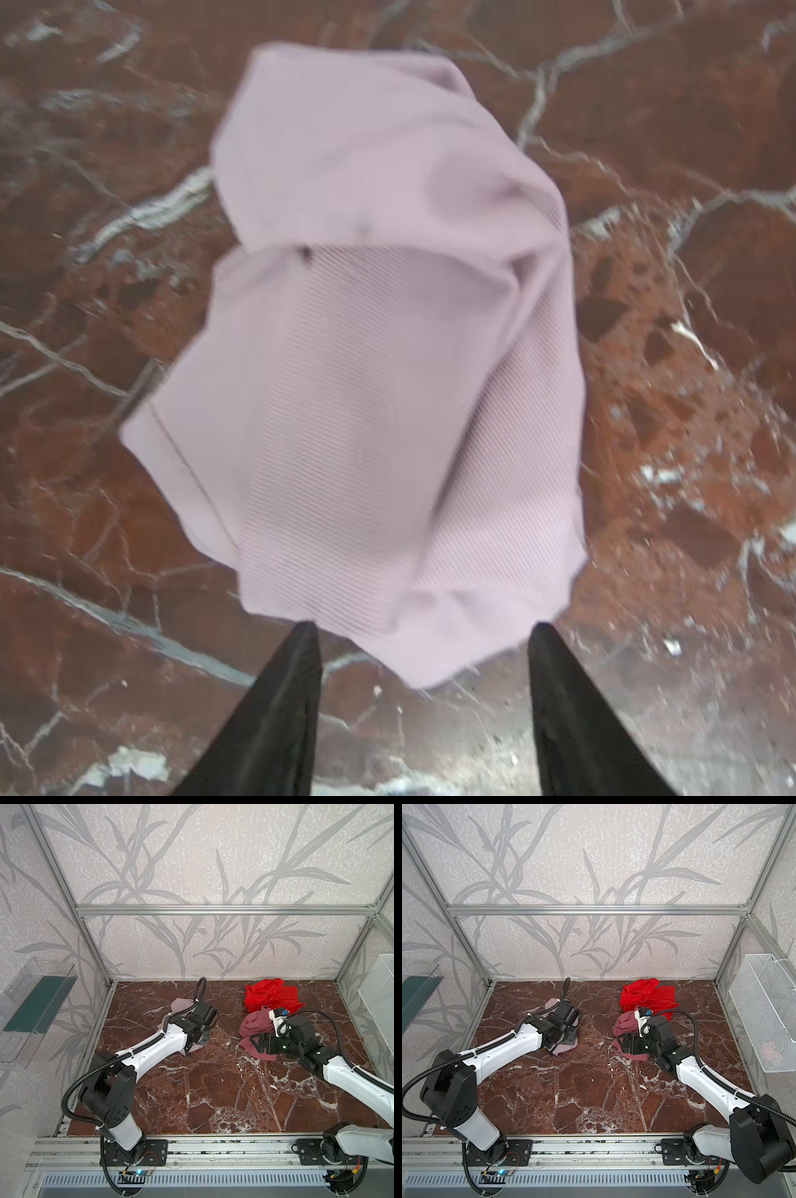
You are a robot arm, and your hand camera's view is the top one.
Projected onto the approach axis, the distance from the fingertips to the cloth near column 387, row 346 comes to 10cm.
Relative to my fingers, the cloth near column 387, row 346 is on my left.
